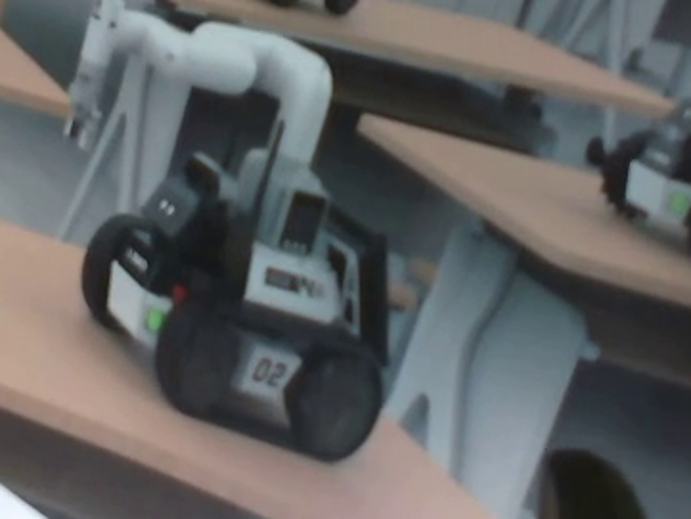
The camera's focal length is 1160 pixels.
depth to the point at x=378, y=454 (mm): 179
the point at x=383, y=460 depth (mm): 179
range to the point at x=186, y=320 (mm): 201
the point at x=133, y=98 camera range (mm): 208
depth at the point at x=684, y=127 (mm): 151
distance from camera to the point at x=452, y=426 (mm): 172
